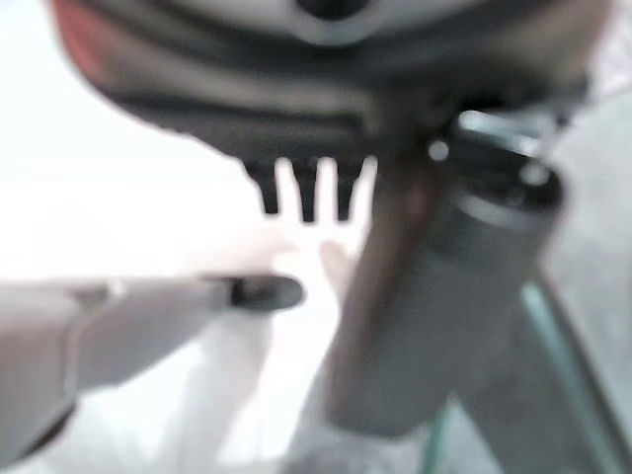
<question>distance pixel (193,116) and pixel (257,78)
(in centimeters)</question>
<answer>Straight line: 1.6 centimetres.</answer>
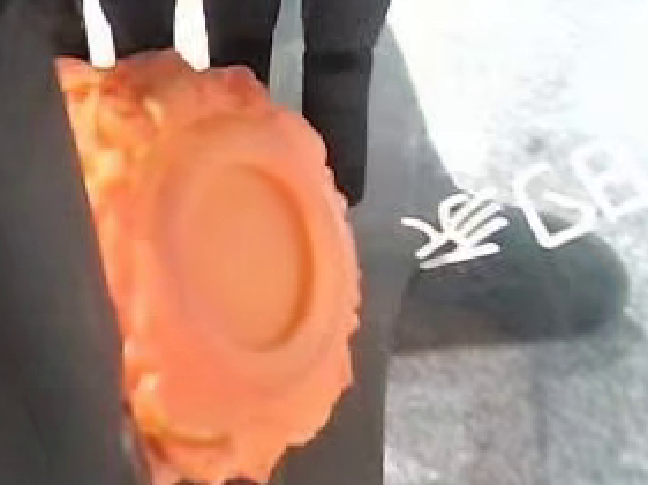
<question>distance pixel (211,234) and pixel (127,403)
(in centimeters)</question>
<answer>Straight line: 3.7 centimetres.</answer>
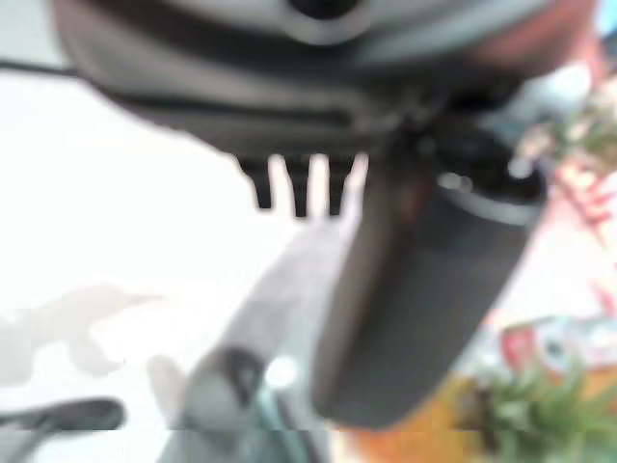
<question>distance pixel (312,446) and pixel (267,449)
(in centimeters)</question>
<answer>Straight line: 3.5 centimetres.</answer>
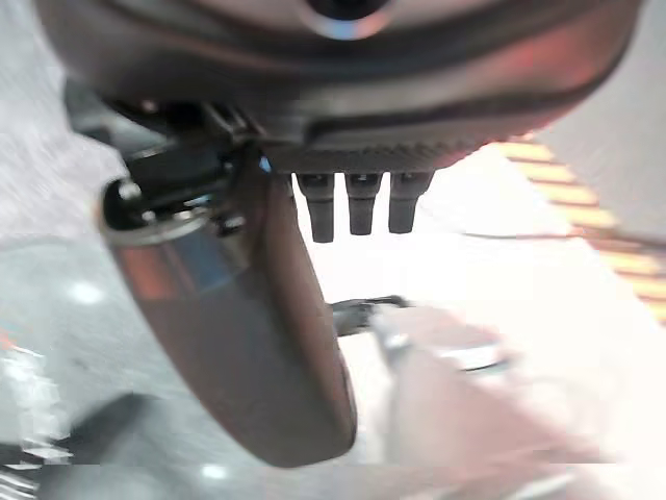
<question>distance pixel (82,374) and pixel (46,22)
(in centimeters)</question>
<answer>Straight line: 77.0 centimetres.</answer>
